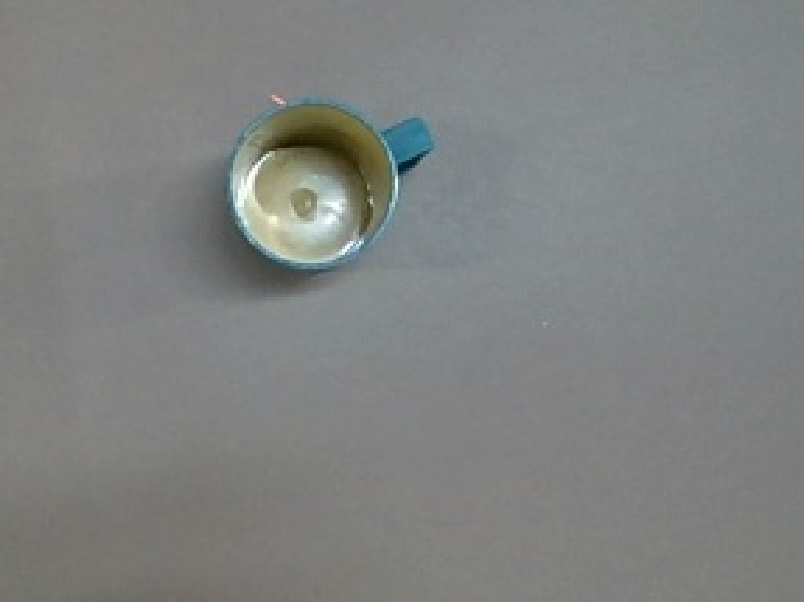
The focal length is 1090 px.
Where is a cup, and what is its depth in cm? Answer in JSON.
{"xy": [312, 172], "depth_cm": 59.6}
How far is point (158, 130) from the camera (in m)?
0.62
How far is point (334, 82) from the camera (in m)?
0.61
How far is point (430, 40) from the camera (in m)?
0.61
